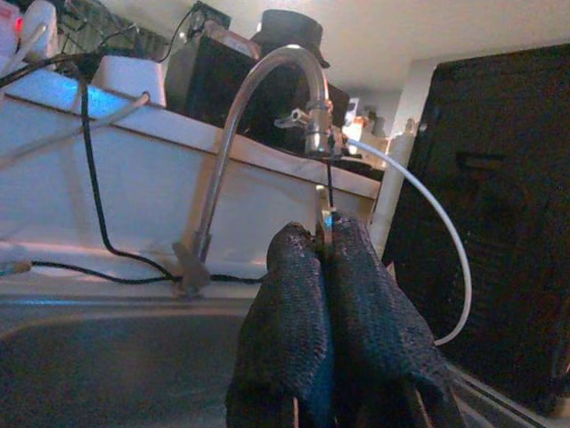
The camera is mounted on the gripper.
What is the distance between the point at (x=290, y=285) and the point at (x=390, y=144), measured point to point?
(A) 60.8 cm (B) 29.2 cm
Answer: A
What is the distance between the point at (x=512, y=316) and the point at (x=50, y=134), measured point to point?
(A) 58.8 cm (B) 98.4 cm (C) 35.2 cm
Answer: A
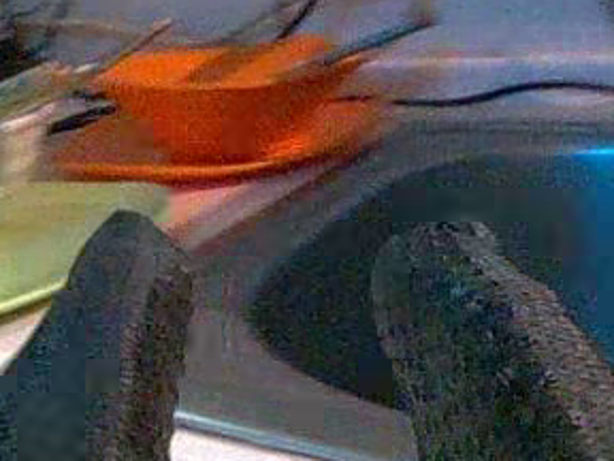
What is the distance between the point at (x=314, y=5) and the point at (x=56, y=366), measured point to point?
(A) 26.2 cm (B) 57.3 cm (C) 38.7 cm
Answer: B
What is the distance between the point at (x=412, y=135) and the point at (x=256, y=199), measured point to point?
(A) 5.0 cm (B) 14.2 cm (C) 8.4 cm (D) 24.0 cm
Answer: B
